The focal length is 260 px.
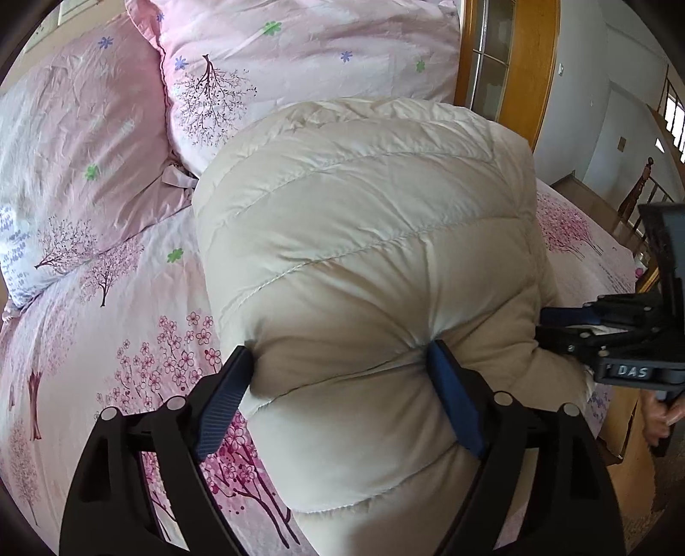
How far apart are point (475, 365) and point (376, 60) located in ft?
1.30

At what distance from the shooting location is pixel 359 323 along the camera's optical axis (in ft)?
0.34

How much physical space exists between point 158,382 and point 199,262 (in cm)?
13.5

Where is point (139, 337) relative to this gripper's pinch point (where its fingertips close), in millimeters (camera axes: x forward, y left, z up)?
(58, 189, -21)

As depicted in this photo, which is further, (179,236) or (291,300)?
(179,236)

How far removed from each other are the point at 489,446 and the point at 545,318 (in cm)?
16.0

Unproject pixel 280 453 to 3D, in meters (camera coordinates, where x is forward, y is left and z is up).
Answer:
(0.092, 0.026, -0.075)

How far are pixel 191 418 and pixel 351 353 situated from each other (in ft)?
0.21

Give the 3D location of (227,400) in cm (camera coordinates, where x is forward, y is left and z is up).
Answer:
(8.1, 4.1, -4.5)

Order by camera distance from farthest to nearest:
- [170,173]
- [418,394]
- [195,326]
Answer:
[170,173], [195,326], [418,394]

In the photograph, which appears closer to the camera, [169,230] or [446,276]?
[446,276]

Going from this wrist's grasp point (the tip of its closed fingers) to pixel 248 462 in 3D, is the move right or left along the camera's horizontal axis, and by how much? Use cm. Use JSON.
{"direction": "left", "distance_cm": 6.0}

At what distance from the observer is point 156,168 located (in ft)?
0.92

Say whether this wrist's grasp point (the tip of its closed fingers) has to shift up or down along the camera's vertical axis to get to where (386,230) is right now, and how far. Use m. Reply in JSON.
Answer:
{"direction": "up", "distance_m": 0.056}

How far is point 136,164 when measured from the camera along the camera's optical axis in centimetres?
25.1

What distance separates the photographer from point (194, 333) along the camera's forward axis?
195 millimetres

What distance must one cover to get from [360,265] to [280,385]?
6.1cm

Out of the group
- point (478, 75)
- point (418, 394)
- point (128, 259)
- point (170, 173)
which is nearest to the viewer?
point (418, 394)

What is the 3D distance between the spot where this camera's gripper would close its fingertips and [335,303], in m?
0.04

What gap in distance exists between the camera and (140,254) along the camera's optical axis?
0.26m

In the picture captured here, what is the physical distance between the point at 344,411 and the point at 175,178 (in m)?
0.38

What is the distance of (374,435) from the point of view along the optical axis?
84 mm

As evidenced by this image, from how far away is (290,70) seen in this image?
264mm

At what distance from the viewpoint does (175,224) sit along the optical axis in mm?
300

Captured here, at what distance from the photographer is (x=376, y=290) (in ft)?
0.35

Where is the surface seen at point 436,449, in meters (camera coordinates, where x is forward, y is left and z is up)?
(0.079, -0.036, -0.065)

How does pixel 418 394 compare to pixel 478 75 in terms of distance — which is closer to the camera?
pixel 418 394
